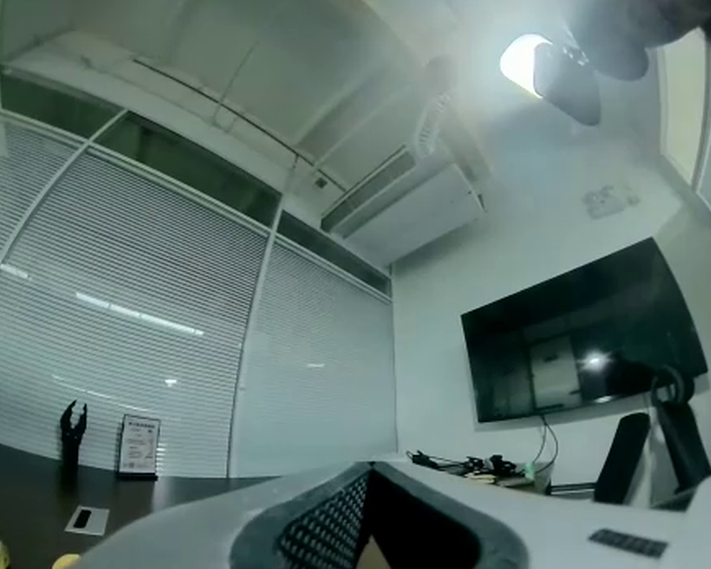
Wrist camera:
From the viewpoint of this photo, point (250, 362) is 47in away.
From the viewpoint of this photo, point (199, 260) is 49in away.
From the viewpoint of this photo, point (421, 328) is 79in away.
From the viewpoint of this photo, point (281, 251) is 66in away.
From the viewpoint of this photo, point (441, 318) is 75in away.
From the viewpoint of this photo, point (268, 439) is 42in away.
